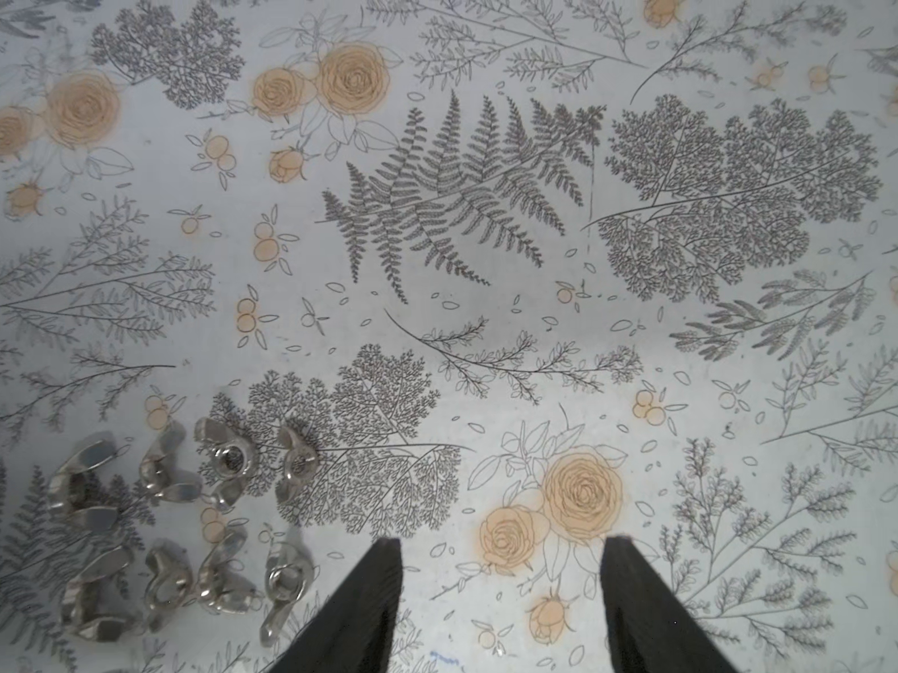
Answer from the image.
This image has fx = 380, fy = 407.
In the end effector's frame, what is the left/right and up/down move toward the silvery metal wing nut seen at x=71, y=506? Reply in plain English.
Aligning the claw with the silvery metal wing nut seen at x=71, y=506 in the gripper frame takes 19.5 centimeters left and 5.1 centimeters down.
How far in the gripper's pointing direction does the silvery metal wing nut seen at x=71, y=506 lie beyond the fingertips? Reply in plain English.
The silvery metal wing nut seen at x=71, y=506 lies ahead of the gripper tips, along the gripper axis, by 6.0 centimeters.
